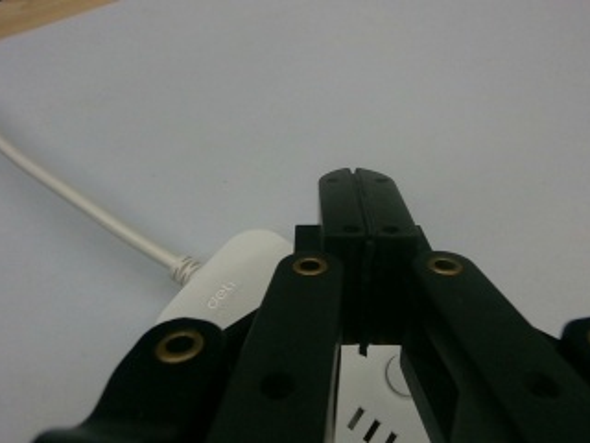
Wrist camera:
(1) What distance is the spot at [78, 98] from the camera at in inches?
Solution: 11.2 inches
(2) Estimate depth: the spot at [380, 207]. [inches]
Solution: 3.7 inches
(3) Check which of the white power strip @ [225, 294] and the spot at [72, 294] is farther from the camera.
Solution: the spot at [72, 294]
